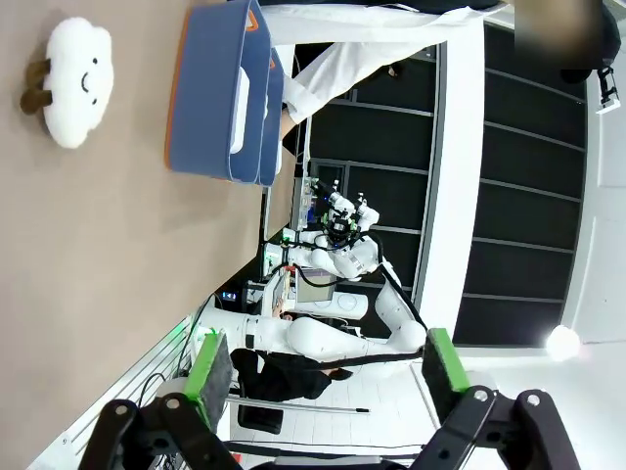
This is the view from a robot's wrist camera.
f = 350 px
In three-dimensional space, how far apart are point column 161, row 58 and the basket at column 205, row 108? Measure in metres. 0.09
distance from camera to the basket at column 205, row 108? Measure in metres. 0.43
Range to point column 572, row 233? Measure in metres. 3.92
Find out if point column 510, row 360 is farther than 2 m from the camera Yes.
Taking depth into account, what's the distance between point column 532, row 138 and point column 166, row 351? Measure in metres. 4.68
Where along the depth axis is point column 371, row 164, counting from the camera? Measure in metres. 4.20
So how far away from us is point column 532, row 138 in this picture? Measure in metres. 3.83
